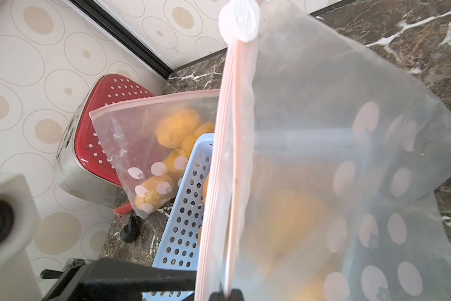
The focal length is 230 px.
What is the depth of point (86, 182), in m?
0.47
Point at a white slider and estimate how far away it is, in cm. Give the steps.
Position in the image: (239, 18)
Edges: (219, 18), (260, 18)
Apparent span = 260 − 219 = 41 px
Real span ≈ 1.6 cm
Distance = focal length × real span ÷ apparent span = 230 × 1.6 ÷ 41 = 9.0 cm
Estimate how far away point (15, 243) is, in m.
0.10
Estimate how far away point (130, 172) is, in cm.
38.3
